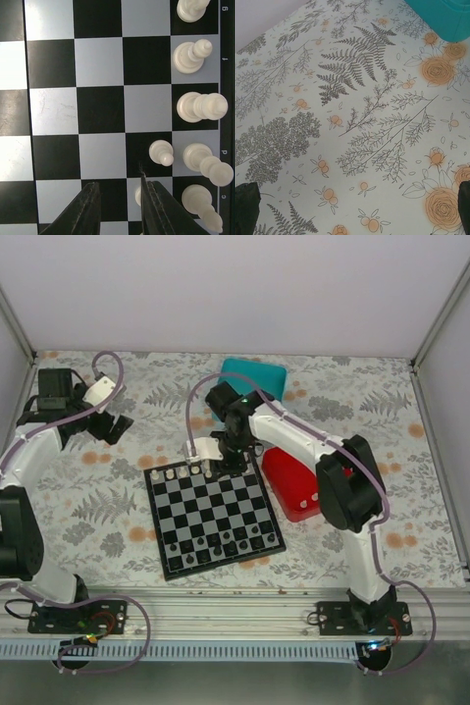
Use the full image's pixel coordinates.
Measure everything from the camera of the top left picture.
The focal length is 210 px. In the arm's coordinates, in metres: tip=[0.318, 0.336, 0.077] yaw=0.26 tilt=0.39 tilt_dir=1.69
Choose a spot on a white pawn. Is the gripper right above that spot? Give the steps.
White pawn: pixel (161, 152)
Where the gripper would land: (121, 164)
Error right in the image: about 0.025 m
Error up in the image: about 0.011 m
Image right, in the arm's axes = (cos(yaw), sin(yaw)) = (cos(0.26), sin(0.26)) = (0.966, 0.257)
Image up, in the arm's axes = (-sin(yaw), cos(yaw)) = (-0.257, 0.966)
Move = error right * image right + error up * image up = 0.025 * (0.966, 0.257) + 0.011 * (-0.257, 0.966) = (0.021, 0.017) m
New position = tip + move = (0.318, 0.336) + (0.021, 0.017) = (0.339, 0.353) m
Length of the move = sqrt(0.021^2 + 0.017^2) = 0.027 m
Lined up (within 0.02 m)? 0.027 >= 0.02, so no
